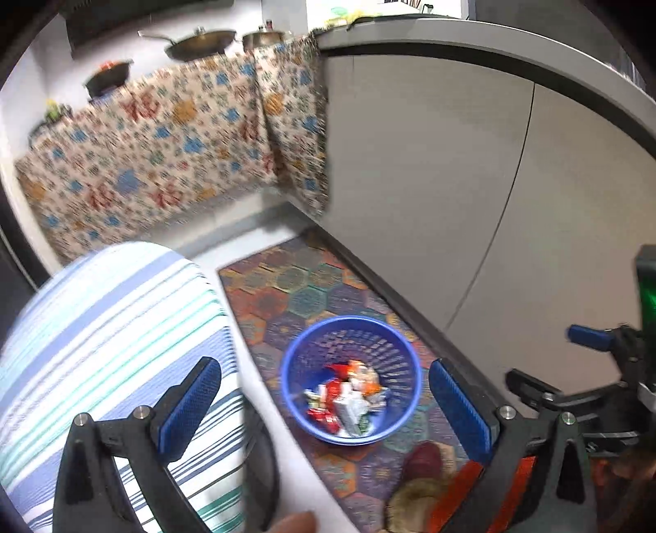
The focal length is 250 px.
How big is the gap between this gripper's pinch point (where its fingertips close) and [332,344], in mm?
418

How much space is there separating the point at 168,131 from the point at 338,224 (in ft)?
2.24

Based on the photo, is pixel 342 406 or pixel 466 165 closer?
pixel 466 165

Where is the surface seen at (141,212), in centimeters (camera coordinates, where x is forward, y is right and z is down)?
(71.0, -66.2, -25.6)

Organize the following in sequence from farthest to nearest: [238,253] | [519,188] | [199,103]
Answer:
1. [238,253]
2. [199,103]
3. [519,188]

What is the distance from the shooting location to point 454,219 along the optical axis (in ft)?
1.43

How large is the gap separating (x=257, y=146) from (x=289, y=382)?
0.80 m

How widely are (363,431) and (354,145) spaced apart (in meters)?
0.68

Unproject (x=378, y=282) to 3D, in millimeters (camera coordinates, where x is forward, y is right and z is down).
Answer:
(824, 183, -2)

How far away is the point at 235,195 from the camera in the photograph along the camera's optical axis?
93.3cm

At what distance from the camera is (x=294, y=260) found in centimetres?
98.2

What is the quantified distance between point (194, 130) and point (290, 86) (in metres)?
0.35

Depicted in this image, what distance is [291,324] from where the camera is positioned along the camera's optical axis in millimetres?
779

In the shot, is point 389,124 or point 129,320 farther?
point 389,124

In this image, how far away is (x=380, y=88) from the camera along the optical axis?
1.320 feet

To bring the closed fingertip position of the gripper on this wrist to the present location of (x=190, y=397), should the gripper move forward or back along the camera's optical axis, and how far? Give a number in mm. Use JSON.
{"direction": "back", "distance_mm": 51}

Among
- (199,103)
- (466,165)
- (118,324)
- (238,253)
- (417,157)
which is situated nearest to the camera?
(118,324)

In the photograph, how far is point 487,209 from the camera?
357 mm

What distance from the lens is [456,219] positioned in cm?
43.0

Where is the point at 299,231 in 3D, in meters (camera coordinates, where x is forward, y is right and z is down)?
(1.122, -0.112, -0.234)

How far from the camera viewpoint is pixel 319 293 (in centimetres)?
86.4

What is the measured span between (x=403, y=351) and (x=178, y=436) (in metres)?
0.44

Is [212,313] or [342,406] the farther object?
[342,406]

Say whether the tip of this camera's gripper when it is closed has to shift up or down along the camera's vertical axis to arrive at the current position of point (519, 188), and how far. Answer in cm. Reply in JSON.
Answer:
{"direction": "up", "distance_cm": 18.3}

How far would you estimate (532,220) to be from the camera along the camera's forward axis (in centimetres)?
28.6

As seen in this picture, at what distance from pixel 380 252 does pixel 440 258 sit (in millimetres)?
219

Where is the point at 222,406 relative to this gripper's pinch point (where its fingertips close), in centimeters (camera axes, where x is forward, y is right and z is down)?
(5.5, -8.7, 7.2)
